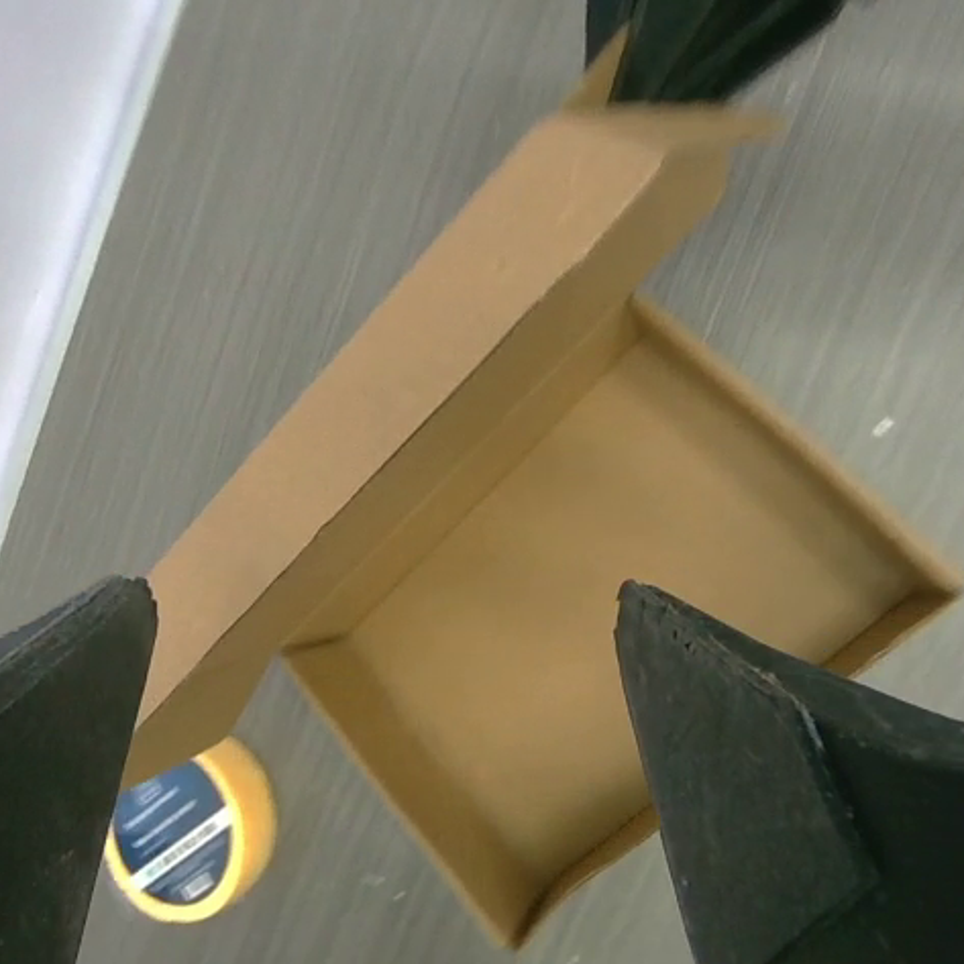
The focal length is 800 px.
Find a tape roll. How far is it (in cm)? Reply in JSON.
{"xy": [192, 830], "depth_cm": 47.2}
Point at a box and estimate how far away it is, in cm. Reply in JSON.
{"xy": [518, 443], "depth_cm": 42.0}
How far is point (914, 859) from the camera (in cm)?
6.4
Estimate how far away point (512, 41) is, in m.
0.454
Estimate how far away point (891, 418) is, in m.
0.371
